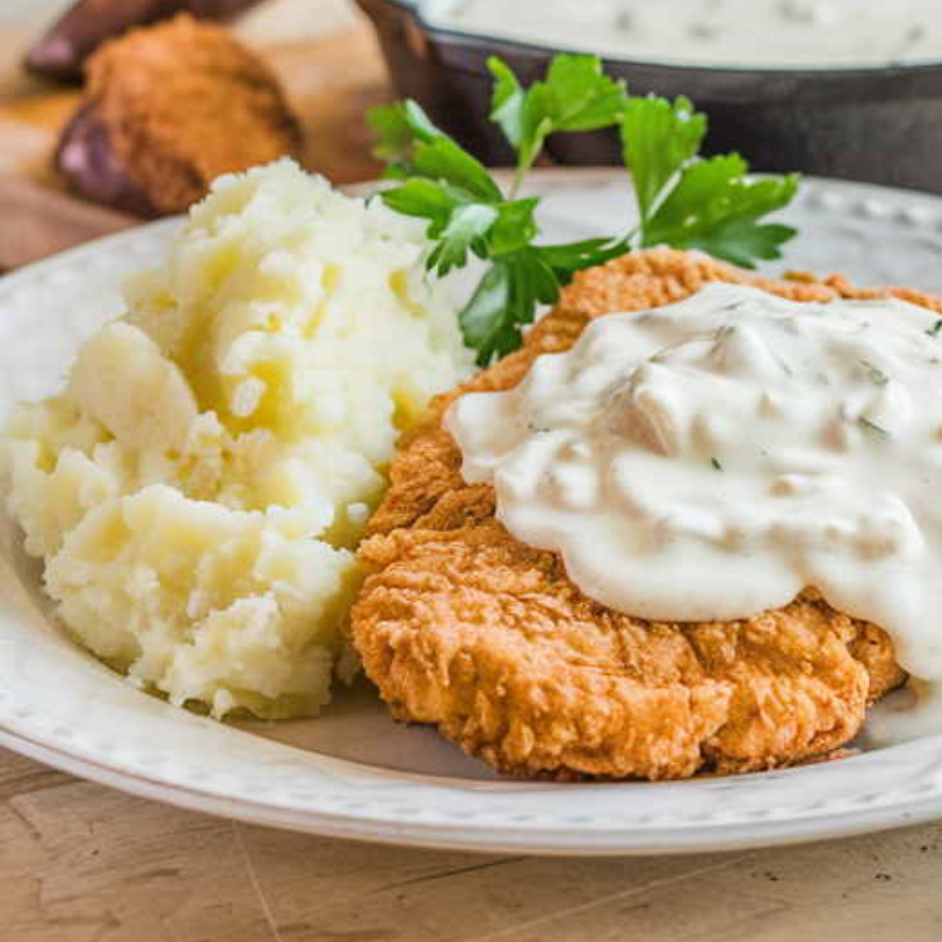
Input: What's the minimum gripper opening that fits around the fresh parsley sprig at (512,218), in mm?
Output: Approx. 65mm
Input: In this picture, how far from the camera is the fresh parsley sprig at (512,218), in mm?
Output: Approx. 755mm
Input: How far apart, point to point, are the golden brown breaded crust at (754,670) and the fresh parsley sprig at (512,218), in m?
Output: Approx. 0.145m
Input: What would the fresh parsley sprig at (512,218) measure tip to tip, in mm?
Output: Approx. 92mm
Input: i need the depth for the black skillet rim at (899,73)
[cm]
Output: Approx. 82.7cm
